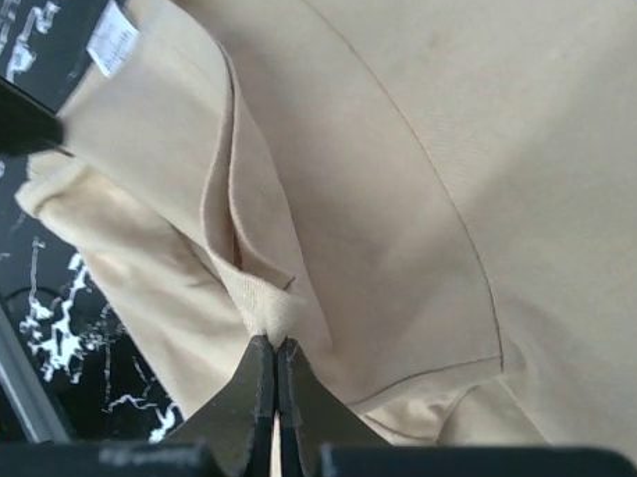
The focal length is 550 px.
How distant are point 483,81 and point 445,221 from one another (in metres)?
0.046

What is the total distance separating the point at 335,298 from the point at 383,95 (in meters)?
0.074

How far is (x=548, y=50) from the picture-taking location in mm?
171

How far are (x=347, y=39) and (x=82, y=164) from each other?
0.490ft

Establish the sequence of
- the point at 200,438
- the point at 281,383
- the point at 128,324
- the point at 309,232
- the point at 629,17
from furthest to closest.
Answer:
the point at 128,324 > the point at 309,232 > the point at 629,17 > the point at 281,383 > the point at 200,438

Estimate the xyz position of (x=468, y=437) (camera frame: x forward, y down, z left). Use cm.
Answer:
(17.6, 6.5, -4.9)

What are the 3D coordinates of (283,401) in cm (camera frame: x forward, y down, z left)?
(9.8, 3.0, 0.7)

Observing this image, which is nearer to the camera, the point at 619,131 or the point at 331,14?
the point at 619,131

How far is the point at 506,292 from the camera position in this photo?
174mm

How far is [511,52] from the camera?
0.582 feet

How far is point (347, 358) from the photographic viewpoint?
19.2 cm

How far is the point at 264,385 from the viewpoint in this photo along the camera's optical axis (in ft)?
0.344

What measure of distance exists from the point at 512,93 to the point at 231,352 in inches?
5.73

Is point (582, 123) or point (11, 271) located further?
point (11, 271)

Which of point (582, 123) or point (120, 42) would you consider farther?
point (120, 42)

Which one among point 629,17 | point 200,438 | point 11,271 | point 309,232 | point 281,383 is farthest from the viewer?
point 11,271

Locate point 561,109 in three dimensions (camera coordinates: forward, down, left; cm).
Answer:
(16.9, -3.8, -7.2)

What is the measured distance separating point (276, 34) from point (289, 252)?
0.098 m

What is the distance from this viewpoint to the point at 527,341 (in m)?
0.170

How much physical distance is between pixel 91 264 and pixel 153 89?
0.349ft

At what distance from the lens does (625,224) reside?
0.159 m

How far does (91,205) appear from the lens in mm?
275

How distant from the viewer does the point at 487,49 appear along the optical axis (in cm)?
18.2
